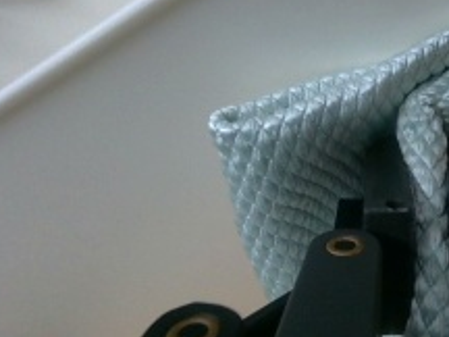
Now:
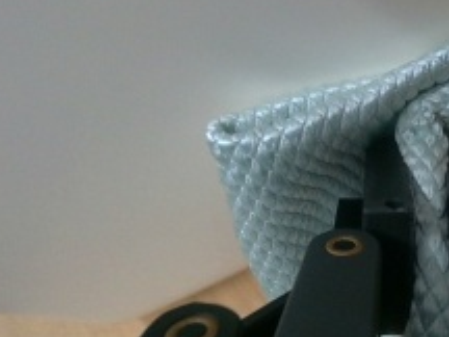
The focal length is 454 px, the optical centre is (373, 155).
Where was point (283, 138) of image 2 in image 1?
moved
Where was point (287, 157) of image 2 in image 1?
moved
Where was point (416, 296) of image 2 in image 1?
moved
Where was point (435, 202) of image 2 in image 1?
moved
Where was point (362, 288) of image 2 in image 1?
on the gripper
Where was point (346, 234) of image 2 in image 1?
on the gripper
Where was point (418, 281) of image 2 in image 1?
moved
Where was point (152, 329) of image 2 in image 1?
on the gripper
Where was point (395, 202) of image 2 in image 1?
on the gripper
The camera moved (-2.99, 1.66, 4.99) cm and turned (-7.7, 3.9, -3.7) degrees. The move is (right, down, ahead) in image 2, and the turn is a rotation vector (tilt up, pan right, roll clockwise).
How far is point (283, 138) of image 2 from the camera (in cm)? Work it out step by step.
Match in image 1: it moved, so can't triangulate
Depth ~ 8.6 cm
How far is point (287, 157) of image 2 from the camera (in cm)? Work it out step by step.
Match in image 1: it moved, so can't triangulate
Depth ~ 8.8 cm
